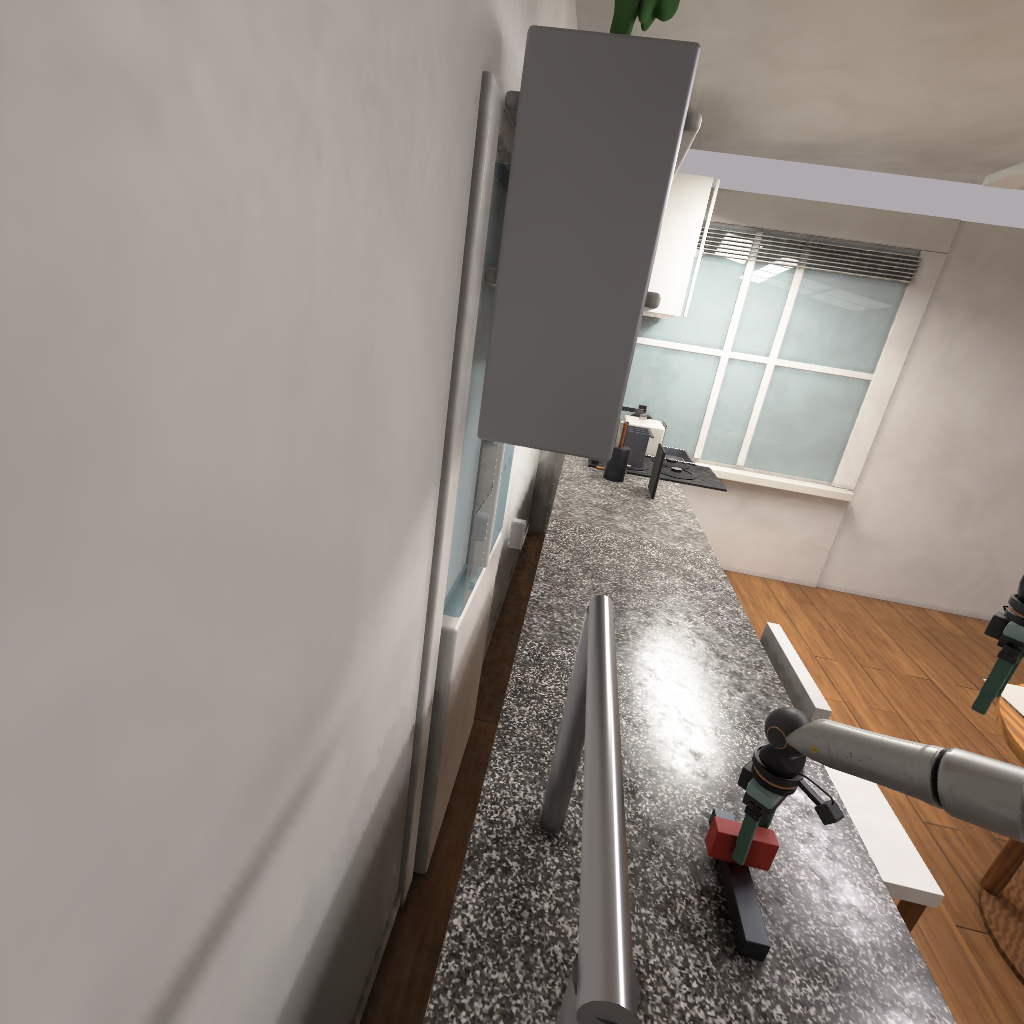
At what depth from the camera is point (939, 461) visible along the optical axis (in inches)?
153.07

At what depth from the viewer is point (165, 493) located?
361 mm

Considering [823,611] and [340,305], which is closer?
[340,305]

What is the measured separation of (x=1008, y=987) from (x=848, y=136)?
12.877 ft

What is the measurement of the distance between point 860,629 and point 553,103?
4.028 metres

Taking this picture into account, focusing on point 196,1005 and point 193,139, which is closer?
point 193,139

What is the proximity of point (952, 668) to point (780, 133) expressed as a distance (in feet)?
11.568

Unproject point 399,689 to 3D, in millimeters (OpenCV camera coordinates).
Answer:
(-240, 378, 1126)

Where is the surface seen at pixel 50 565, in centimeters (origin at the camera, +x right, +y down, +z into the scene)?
(-25.2, 2.9, 28.8)

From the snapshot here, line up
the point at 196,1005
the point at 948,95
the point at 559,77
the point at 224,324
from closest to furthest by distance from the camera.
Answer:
the point at 224,324 < the point at 196,1005 < the point at 559,77 < the point at 948,95

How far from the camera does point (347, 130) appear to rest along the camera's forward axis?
1.645 feet

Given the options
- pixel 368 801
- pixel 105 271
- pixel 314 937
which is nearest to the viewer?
pixel 105 271

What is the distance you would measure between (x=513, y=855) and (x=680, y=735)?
48.4 centimetres

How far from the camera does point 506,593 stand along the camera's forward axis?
3.505 metres

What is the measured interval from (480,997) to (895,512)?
4.555m

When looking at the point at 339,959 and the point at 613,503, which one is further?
the point at 613,503

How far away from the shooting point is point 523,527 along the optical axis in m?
1.860

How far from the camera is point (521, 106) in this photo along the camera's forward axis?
0.954 m

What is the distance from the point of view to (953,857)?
2.078 meters

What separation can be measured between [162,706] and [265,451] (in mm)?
217

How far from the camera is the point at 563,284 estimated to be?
3.413 feet

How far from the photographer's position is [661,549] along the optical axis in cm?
214.2

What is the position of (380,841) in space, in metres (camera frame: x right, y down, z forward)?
(-0.305, 0.764, 1.224)
